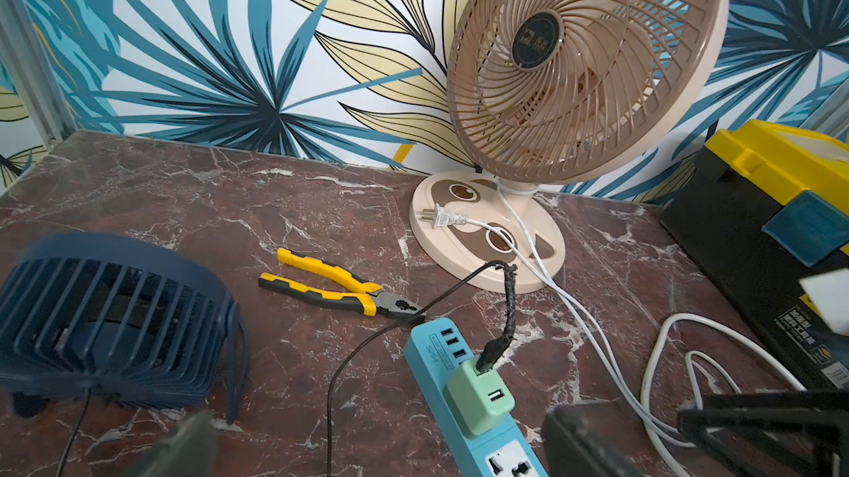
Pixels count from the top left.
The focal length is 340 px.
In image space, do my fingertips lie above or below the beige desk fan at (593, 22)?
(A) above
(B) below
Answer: (B)
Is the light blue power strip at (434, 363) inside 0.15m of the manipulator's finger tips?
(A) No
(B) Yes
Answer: (A)
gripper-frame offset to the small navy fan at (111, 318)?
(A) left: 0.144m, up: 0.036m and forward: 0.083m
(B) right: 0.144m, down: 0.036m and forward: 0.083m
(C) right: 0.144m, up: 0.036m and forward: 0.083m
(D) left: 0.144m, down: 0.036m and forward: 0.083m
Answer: (D)
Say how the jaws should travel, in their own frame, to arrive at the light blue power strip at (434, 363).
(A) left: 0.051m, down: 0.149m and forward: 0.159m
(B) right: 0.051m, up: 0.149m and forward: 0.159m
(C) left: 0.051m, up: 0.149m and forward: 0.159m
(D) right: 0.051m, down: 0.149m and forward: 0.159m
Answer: (D)
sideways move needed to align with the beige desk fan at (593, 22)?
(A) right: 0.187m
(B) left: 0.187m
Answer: (A)
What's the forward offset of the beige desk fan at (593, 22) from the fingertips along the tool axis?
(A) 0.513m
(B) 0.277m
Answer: (B)
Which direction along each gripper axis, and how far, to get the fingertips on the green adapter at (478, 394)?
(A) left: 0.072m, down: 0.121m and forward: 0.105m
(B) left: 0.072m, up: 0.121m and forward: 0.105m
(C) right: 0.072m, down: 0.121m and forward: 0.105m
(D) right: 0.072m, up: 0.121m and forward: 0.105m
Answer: (C)
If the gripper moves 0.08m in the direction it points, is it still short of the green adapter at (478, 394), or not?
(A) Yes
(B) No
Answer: (A)
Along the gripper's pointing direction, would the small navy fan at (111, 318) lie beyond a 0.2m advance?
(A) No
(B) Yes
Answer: (A)
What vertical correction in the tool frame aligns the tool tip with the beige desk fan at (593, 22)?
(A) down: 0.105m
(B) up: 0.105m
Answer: (B)
